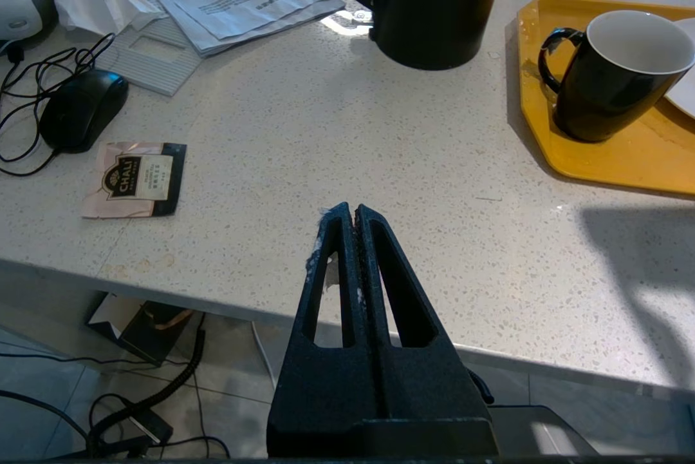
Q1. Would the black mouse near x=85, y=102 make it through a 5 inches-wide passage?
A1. Yes

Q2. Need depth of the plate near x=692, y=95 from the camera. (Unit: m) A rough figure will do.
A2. 0.45 metres from the camera.

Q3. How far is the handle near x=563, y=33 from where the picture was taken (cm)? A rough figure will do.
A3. Close to 40 centimetres.

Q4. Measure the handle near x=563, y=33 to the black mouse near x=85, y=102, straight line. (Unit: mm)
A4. Straight line: 499 millimetres.

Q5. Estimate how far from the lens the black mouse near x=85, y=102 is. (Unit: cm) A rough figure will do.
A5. Close to 45 centimetres.

